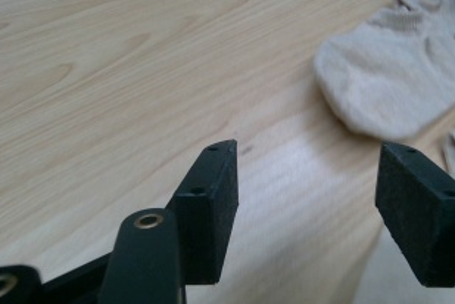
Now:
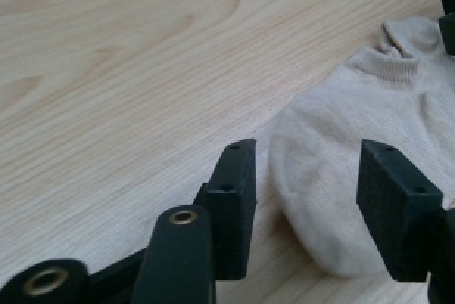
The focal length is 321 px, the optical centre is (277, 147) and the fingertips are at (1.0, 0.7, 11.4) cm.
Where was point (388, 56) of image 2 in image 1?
[398, 12]
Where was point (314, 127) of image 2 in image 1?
[343, 56]
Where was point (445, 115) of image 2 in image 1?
[444, 50]
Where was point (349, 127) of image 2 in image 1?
[370, 57]
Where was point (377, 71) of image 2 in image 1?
[391, 24]
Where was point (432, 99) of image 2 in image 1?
[434, 40]
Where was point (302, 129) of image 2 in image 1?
[334, 55]
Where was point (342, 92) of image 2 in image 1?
[364, 37]
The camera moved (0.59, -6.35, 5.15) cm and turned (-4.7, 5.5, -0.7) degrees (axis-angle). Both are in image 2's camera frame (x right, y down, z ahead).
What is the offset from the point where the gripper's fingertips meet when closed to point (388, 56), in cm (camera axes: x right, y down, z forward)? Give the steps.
Match in image 1: (398, 12)
Lens distortion: small
With the camera's turn undone = (398, 12) rotated by (4.7, -5.5, 0.7) degrees = (370, -14)
Shift in y = -14 - 56 = -70 px
Pixels from centre = -14 - 147 = -161 px
Depth = (focal length · move down - pixels from centre · move ahead) / shift = (321 · (-6.35) - (-161) · 5.15) / (-70) = (-2038.35 - (-829.15)) / (-70) = -1209.2 / (-70) = 17.3 cm
Right of the camera = (x - centre x) · depth / focal length = (388 - 277) · 17.3 / 321 = 6.0 cm
Down from the camera = (y - centre y) · depth / focal length = (56 - 147) · 17.3 / 321 = -4.9 cm
Offset = (right, down, depth) - fingertips = (6.0, -4.9, 17.3) - (1.0, 0.7, 11.4) = (5.0, -5.6, 5.9) cm
Would closing now pinch that exact spot? no
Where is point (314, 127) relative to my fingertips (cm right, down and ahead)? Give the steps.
Match in image 1: (343, 56)
Lens distortion: small
With the camera's turn undone = (343, 56) rotated by (4.7, -5.5, 0.7) degrees = (314, 29)
Shift in y = 29 - 127 = -98 px
Pixels from centre = 29 - 147 = -118 px
Depth = (focal length · move down - pixels from centre · move ahead) / shift = (321 · (-6.35) - (-118) · 5.15) / (-98) = (-2038.35 - (-607.7)) / (-98) = -1430.65 / (-98) = 14.6 cm
Right of the camera = (x - centre x) · depth / focal length = (314 - 277) · 14.6 / 321 = 1.7 cm
Down from the camera = (y - centre y) · depth / focal length = (127 - 147) · 14.6 / 321 = -0.9 cm
Offset = (right, down, depth) - fingertips = (1.7, -0.9, 14.6) - (1.0, 0.7, 11.4) = (0.7, -1.6, 3.2) cm
Would closing now pinch that exact spot? no
